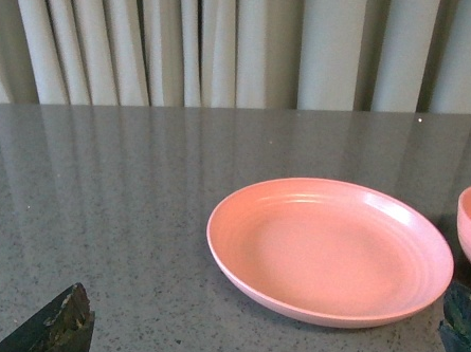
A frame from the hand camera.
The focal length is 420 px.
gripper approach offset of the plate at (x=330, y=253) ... 21.6 centimetres
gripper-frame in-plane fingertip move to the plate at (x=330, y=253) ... 8.6 centimetres to the right, then 15.2 centimetres down
